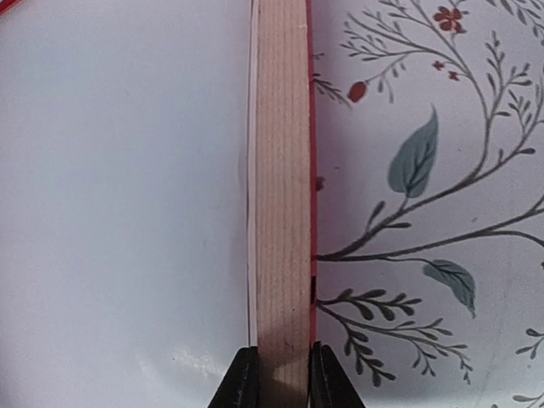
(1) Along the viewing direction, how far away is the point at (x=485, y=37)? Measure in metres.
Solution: 0.092 metres
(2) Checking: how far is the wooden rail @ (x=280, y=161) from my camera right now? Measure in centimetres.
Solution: 8.7 centimetres
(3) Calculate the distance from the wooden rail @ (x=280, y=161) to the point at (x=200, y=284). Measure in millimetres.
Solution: 57 millimetres
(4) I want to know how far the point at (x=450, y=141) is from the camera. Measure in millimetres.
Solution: 96 millimetres
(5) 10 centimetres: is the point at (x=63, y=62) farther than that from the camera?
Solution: Yes
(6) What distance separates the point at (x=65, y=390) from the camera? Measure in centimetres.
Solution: 13.4 centimetres
